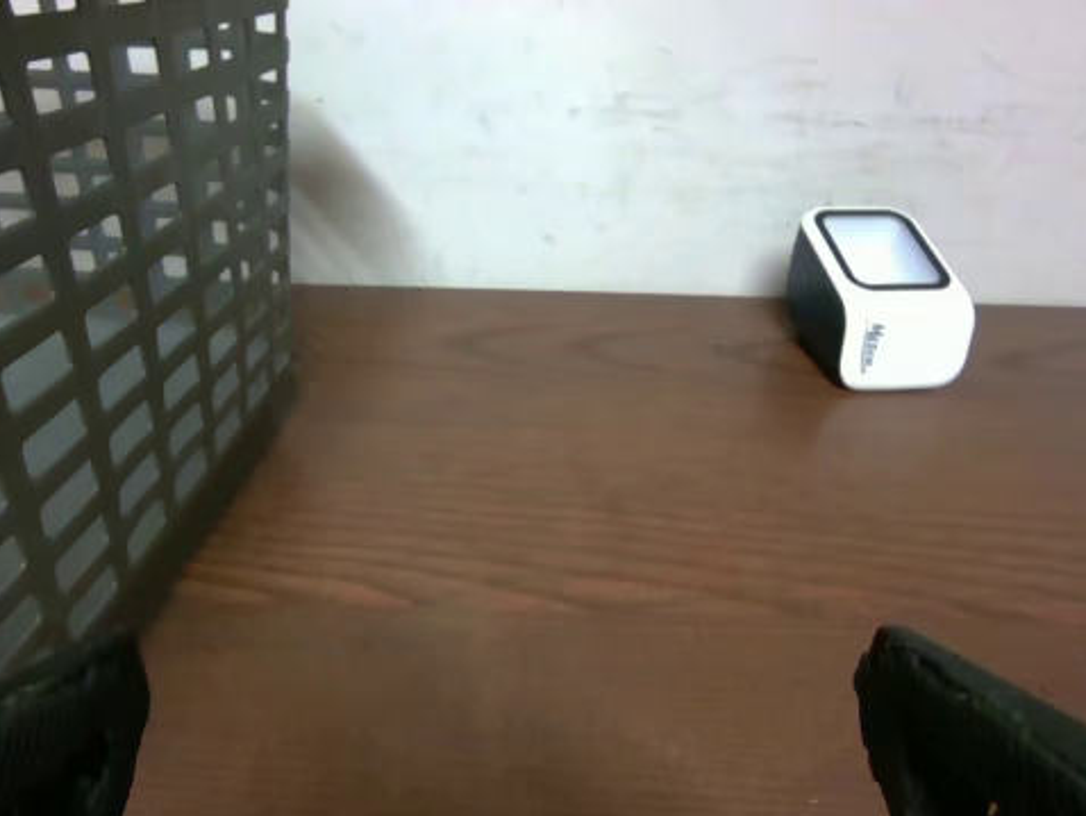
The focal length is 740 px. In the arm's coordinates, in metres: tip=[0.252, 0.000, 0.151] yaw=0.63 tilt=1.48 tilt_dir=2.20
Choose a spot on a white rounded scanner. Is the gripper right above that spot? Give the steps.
White rounded scanner: pixel (882, 307)
Going straight down, the gripper lands: below the image
Error right in the image ≈ 0.242 m
Error up in the image ≈ 0.358 m
Image right, in the arm's axes = (cos(yaw), sin(yaw)) = (cos(0.63), sin(0.63)) = (0.808, 0.589)
Image up, in the arm's axes = (-sin(yaw), cos(yaw)) = (-0.589, 0.808)
Move = error right * image right + error up * image up = 0.242 * (0.808, 0.589) + 0.358 * (-0.589, 0.808) = (-0.015, 0.432) m
New position = tip + move = (0.252, 0.000) + (-0.015, 0.432) = (0.237, 0.432) m
Length of the move = sqrt((-0.015)^2 + 0.432^2) = 0.432 m
Lined up (within 0.02 m)? 0.432 >= 0.02, so no
